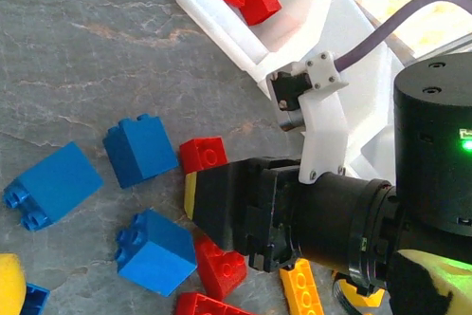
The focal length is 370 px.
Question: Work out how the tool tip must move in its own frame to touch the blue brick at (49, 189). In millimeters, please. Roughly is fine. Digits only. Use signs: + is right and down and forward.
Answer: [-83, 44, 98]

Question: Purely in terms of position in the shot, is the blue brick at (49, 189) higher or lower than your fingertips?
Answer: higher

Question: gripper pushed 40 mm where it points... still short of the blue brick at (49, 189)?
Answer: yes

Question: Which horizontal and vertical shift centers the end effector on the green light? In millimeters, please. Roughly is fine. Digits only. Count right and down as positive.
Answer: [96, -10]

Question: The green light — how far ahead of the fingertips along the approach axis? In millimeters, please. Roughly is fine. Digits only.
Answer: 50

